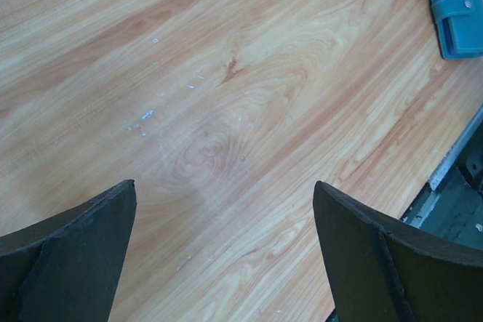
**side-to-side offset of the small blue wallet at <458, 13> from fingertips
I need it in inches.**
10.0 in to the right

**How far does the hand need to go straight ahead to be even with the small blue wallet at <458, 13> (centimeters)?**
25.1 cm

